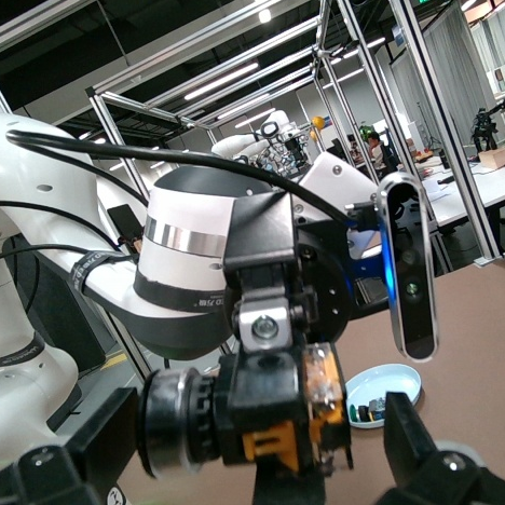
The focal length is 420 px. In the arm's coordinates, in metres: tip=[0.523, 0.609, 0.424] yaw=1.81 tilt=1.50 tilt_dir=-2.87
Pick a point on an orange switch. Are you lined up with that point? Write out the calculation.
Orange switch: at (286, 445)
Going straight down, the gripper lands at: (265, 399)
Error right in the picture ≈ 0.007 m
Error up in the picture ≈ -0.025 m
Picture right, in the arm's axes = (cos(yaw), sin(yaw)) = (cos(1.81), sin(1.81)) = (-0.237, 0.972)
Picture up, in the arm's axes = (-sin(yaw), cos(yaw)) = (-0.972, -0.237)
Move = error right * picture right + error up * picture up = 0.007 * (-0.237, 0.972) + (-0.025) * (-0.972, -0.237) = (0.023, 0.013) m
Goal = tip + move = (0.523, 0.609) + (0.023, 0.013) = (0.546, 0.622) m
Distance to move = sqrt(0.023^2 + 0.013^2) = 0.026 m
Lined up (within 0.02 m)? 0.026 >= 0.02, so no
